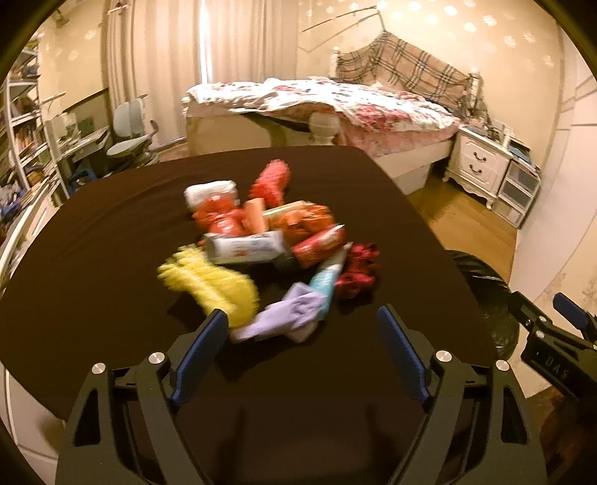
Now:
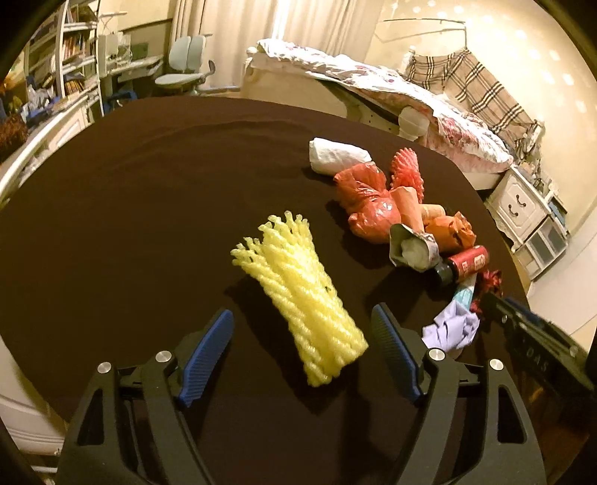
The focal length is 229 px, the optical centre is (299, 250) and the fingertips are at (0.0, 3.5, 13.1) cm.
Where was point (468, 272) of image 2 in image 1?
[316, 254]
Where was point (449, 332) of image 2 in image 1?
[267, 317]
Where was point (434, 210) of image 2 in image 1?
[291, 207]
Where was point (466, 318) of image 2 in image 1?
[299, 299]
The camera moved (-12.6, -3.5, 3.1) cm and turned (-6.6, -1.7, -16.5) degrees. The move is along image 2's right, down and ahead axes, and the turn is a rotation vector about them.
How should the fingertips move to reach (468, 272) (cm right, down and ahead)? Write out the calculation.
In image 1: (316, 254)
Lens distortion: too large to triangulate
Depth by eye ≈ 15.5 cm
Right of the camera ≈ 14.4 cm
Down from the camera ≈ 1.9 cm
Offset = (right, down, depth) − fingertips = (14.4, 1.9, 15.5) − (0.0, 3.5, 13.1) = (14.4, -1.6, 2.4) cm
Between the fingers? no
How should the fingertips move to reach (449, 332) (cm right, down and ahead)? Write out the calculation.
In image 1: (267, 317)
Lens distortion: too large to triangulate
Depth by eye ≈ 11.7 cm
Right of the camera ≈ 9.7 cm
Down from the camera ≈ 5.3 cm
Offset = (right, down, depth) − fingertips = (9.7, 5.3, 11.7) − (0.0, 3.5, 13.1) = (9.7, 1.8, -1.4) cm
Between the fingers? no
